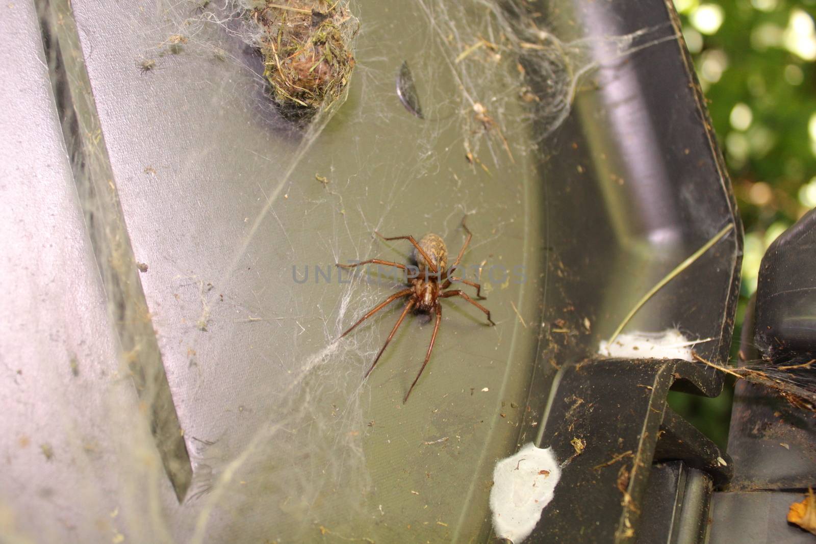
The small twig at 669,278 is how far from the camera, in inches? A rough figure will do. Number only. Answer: 6
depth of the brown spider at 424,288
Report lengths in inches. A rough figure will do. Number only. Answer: 5
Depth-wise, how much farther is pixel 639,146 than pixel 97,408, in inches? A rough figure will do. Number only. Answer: 2
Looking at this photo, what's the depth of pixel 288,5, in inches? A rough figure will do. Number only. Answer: 4
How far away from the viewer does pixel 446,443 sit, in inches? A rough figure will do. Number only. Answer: 5
